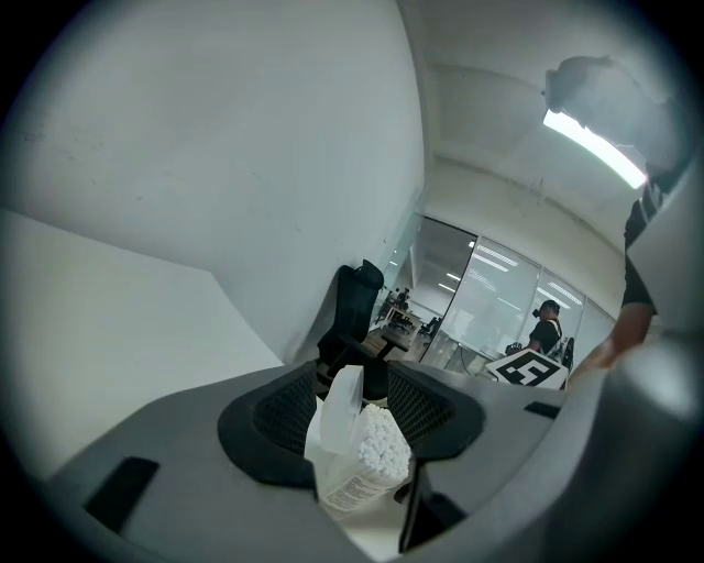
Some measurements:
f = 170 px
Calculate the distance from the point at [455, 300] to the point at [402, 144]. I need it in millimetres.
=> That's roughly 2029 millimetres.
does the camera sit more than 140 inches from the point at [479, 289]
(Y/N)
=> N
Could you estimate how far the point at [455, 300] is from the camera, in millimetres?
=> 2123 millimetres from the camera.
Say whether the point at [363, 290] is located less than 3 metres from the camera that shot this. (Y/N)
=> Y
